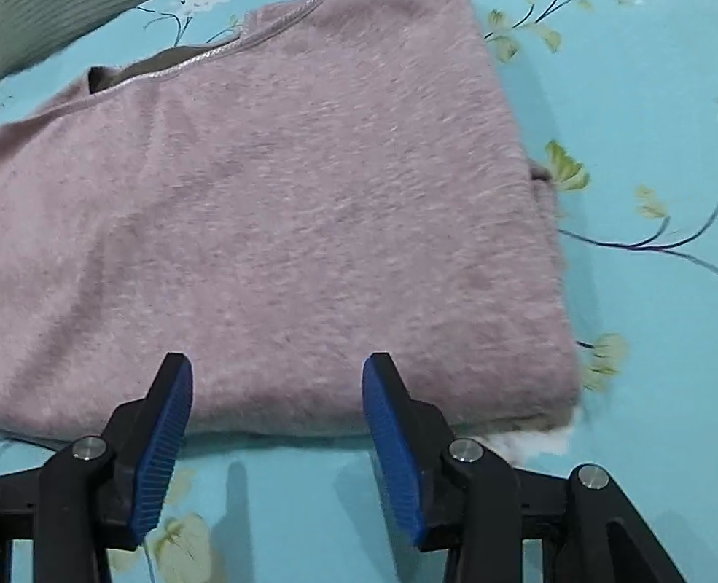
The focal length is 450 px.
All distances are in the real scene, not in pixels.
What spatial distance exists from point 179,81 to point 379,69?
154 millimetres

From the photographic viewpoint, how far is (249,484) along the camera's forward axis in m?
0.162

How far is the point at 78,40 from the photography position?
16.13 inches

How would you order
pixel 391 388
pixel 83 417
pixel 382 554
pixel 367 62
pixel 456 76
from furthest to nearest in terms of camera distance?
pixel 367 62 → pixel 456 76 → pixel 83 417 → pixel 382 554 → pixel 391 388

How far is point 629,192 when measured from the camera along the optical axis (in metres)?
0.182

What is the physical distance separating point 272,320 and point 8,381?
0.157m

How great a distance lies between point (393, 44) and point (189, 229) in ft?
0.528

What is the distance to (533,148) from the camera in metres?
0.210

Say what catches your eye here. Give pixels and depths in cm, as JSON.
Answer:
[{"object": "folded pink sweater", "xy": [236, 221], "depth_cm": 21.0}]

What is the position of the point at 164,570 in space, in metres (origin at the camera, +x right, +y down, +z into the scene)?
(-0.073, 0.117, 0.146)

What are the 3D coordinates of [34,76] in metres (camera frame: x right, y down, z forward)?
(-0.389, -0.262, 0.400)

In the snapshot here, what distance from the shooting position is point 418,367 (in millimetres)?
144

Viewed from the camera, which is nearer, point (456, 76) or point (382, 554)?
point (382, 554)

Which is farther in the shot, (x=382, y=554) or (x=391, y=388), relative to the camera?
(x=382, y=554)

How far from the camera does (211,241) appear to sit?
0.208 m

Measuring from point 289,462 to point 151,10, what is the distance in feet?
1.574

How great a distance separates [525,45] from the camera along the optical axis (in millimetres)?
243

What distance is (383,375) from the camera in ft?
0.365
